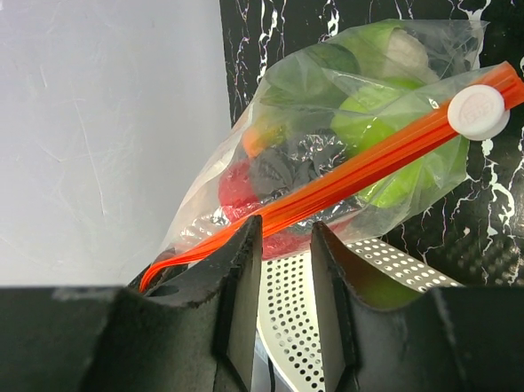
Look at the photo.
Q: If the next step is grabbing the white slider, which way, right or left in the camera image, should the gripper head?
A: right
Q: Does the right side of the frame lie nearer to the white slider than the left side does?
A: yes
